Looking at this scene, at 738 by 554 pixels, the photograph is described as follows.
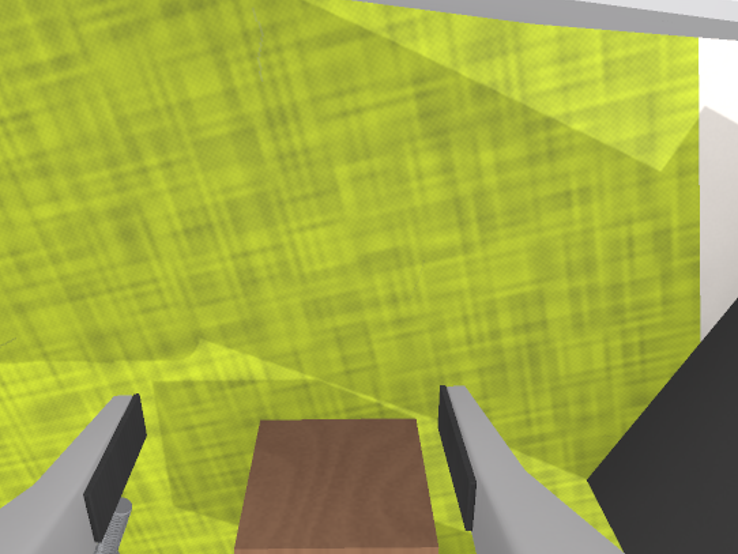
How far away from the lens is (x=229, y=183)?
0.129 metres

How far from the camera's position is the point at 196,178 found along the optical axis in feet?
0.422

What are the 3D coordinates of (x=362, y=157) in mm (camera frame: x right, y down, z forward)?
(-1, -26, 128)

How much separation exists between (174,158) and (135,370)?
0.056 meters

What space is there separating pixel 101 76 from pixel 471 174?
80mm

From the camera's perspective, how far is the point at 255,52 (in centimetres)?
11.9

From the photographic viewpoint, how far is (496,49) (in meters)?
0.121

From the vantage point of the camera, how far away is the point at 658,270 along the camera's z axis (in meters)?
0.142

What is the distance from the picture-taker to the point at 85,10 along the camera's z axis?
0.374 ft

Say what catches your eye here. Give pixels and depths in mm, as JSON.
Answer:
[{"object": "bolt", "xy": [108, 549], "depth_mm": 163}, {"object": "block", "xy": [337, 507], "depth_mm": 129}]

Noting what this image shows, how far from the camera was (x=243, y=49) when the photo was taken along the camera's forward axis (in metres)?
0.118

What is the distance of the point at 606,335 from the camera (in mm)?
149

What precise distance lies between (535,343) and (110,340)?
0.342 feet

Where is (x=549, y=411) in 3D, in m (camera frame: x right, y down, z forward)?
(0.047, 0.035, 0.158)
